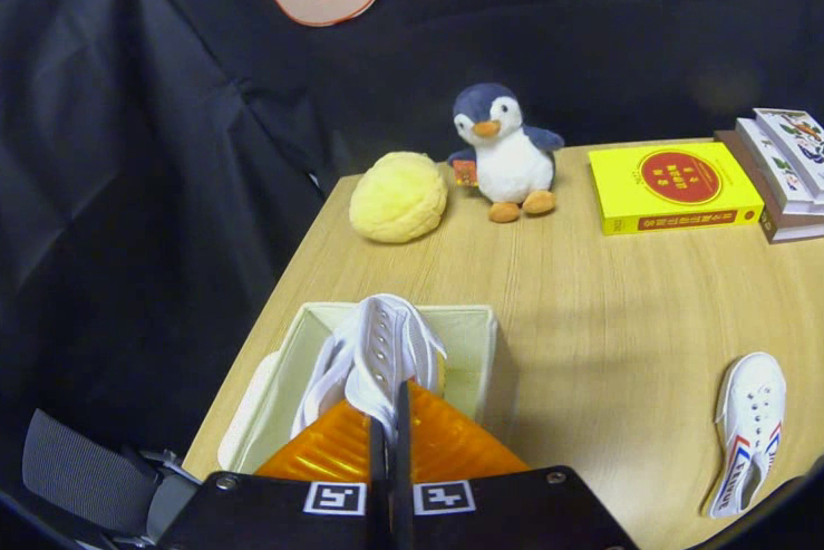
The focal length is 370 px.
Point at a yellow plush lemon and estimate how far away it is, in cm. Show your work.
Pixel: (399, 194)
Edges: (351, 197), (446, 197)
Size in pixels = 446 − 351 = 95 px
Actual size ≈ 15.0 cm
Distance from the camera = focal length × actual size / size in pixels = 370 × 15.0 / 95 = 58.4 cm
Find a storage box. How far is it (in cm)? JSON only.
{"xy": [463, 322], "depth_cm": 27.5}
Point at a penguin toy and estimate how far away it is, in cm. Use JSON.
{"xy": [513, 146], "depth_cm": 49.6}
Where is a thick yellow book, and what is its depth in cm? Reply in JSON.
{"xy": [671, 185], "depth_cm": 40.8}
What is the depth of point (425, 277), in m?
0.54
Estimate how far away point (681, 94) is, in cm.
48.8
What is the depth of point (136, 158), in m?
0.75
